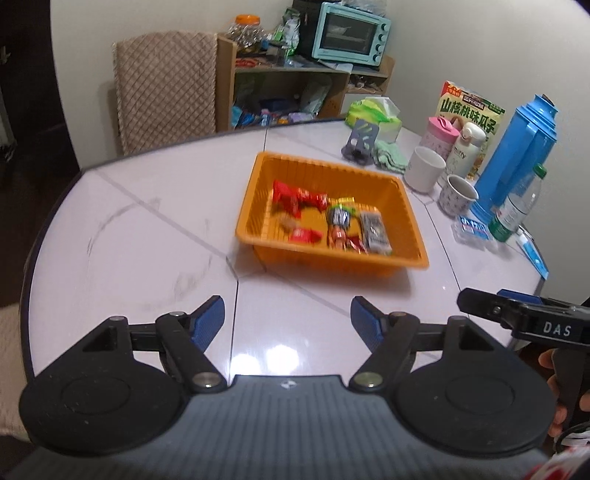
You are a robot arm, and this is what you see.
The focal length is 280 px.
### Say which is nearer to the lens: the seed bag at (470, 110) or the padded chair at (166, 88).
the seed bag

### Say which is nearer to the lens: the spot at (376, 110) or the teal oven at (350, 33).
the spot at (376, 110)

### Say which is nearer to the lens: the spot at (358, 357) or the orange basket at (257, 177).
the spot at (358, 357)

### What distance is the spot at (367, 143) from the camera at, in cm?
~60.2 cm

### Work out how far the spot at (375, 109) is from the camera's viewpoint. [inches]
~27.0 in

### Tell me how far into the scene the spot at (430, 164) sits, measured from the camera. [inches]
~21.0 in

